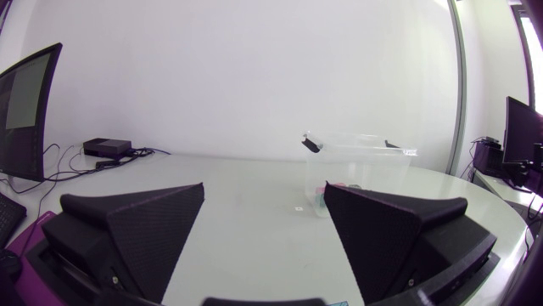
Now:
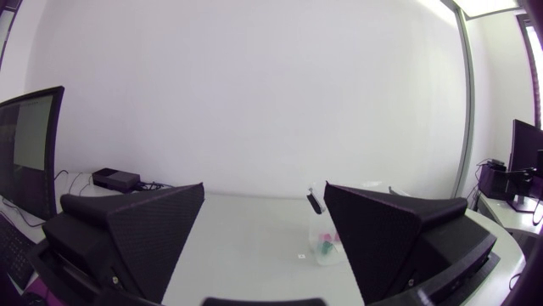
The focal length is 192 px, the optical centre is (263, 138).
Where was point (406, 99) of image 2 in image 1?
[399, 67]
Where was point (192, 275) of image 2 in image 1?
hidden
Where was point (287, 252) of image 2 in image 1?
[283, 205]
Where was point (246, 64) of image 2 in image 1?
[240, 27]
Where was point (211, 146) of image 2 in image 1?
[204, 107]
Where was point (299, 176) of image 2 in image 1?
[292, 138]
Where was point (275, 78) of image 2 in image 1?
[268, 40]
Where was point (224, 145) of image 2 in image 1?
[217, 106]
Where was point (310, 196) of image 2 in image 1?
[305, 142]
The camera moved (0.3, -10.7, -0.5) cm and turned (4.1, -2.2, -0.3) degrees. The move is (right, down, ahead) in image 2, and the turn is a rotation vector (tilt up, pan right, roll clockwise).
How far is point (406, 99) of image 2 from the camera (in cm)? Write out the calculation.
Match in image 1: (399, 67)
Lens distortion: too large to triangulate
Estimated depth ≈ 77.6 cm
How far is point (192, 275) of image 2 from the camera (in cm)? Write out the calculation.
Match in image 1: hidden, so can't triangulate
Estimated depth ≈ 33.1 cm
